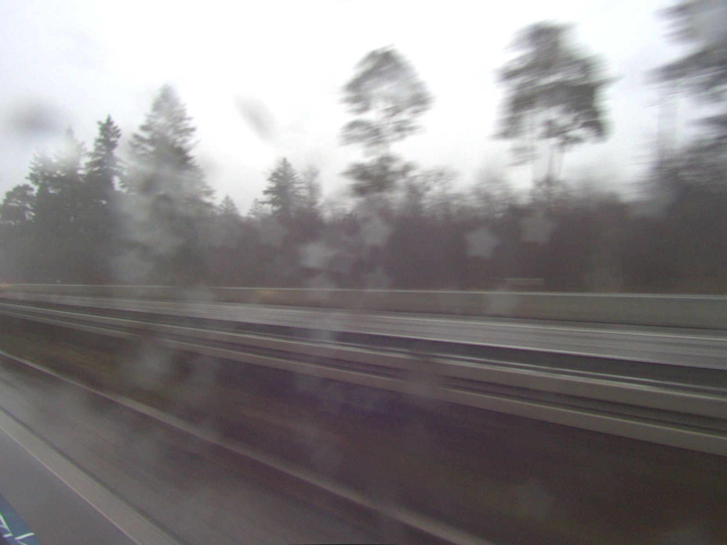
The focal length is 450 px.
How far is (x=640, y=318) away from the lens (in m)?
2.88

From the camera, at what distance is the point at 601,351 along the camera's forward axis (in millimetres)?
3505

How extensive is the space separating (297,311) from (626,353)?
2.94 meters

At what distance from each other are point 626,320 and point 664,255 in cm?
2563

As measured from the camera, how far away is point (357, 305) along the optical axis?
13.9 feet

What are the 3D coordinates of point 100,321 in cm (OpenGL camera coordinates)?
(-447, -80, -756)

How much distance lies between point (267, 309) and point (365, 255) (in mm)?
1535

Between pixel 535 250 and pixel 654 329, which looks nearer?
pixel 654 329

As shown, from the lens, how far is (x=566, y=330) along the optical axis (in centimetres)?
309

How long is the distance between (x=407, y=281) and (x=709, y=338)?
2.05 meters

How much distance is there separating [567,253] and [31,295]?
1090 inches

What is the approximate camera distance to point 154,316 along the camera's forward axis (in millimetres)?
8142

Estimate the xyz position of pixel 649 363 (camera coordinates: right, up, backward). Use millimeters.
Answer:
(2034, -629, -3305)

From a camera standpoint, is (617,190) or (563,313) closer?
(563,313)

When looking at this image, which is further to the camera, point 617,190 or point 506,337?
point 617,190

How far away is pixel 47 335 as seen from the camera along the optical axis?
35.0 feet

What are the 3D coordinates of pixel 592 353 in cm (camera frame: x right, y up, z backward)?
(176, -60, -355)

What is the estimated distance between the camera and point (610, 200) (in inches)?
983

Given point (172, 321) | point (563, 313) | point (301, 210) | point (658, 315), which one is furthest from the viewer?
point (301, 210)

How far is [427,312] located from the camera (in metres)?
3.79

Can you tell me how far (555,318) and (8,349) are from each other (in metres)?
9.94

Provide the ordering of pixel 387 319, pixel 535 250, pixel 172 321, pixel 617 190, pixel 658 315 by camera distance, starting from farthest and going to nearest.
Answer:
pixel 535 250
pixel 617 190
pixel 172 321
pixel 387 319
pixel 658 315

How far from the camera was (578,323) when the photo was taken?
3063 mm
